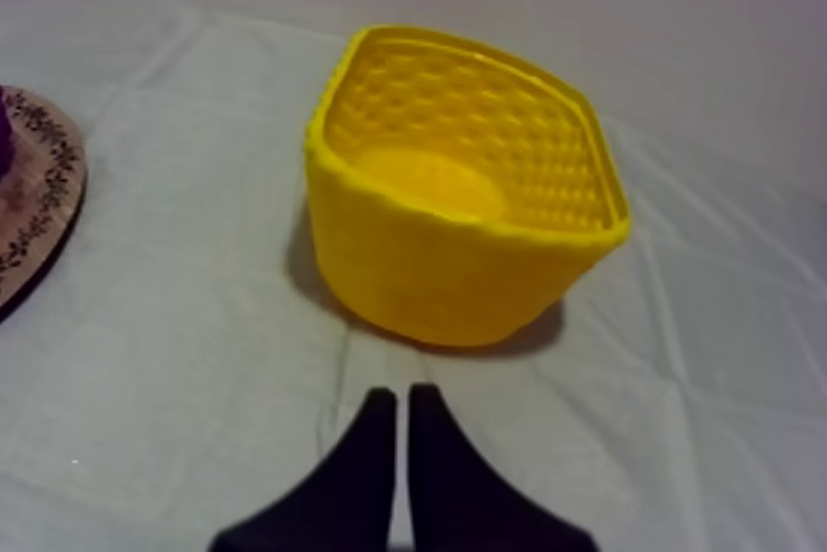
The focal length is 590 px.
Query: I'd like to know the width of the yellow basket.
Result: 0.158 m
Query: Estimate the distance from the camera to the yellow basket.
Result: 0.271 m
